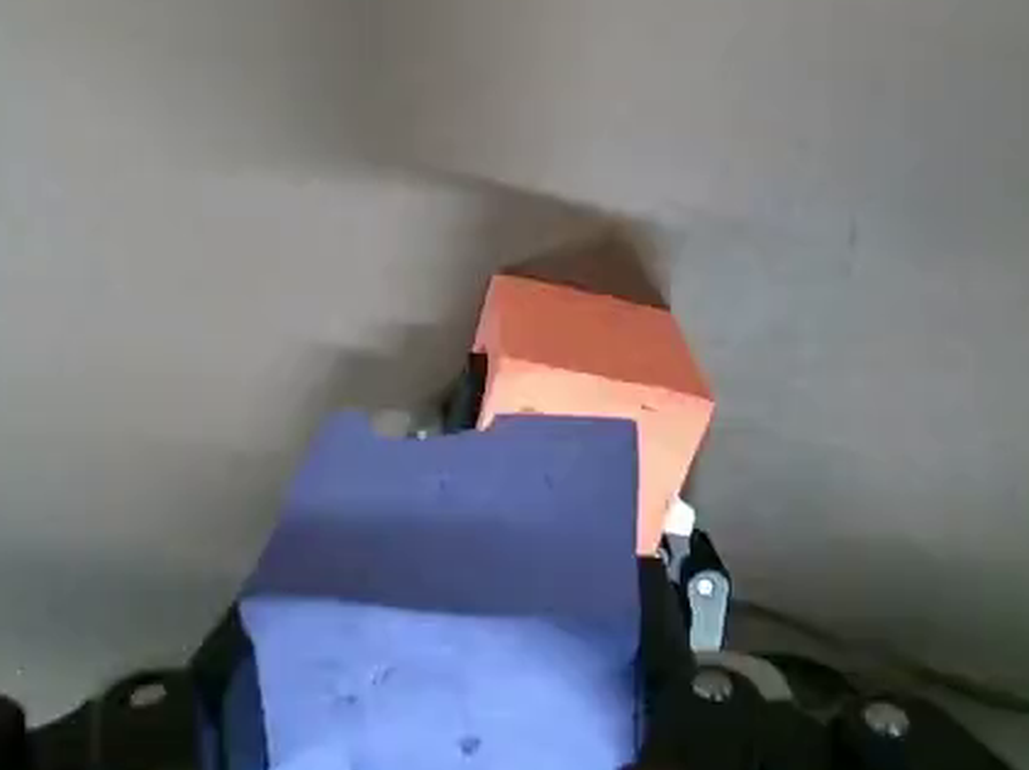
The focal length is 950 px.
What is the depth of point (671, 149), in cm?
28.6
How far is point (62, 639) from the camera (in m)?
0.349
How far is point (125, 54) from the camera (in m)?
0.274
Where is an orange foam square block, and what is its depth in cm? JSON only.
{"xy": [571, 352], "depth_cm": 24.5}
